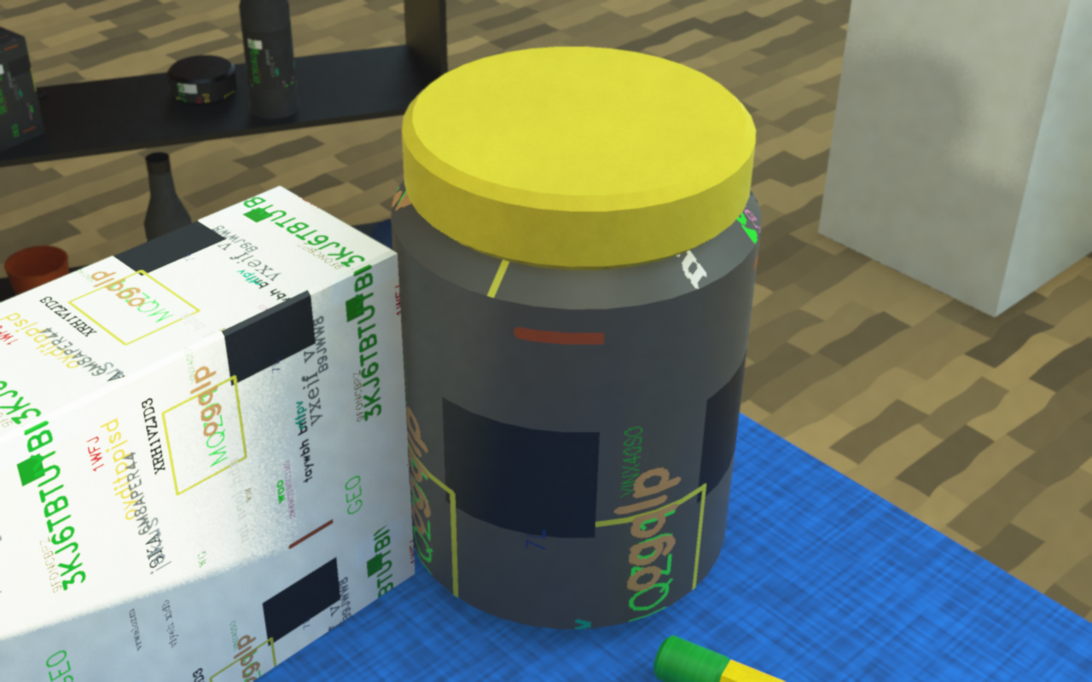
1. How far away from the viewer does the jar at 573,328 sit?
About 0.25 m.
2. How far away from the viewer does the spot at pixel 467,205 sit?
About 0.25 m.
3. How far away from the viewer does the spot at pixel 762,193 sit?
About 2.22 m.
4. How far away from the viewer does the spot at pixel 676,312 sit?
About 0.25 m.
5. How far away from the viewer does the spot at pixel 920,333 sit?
About 1.90 m.
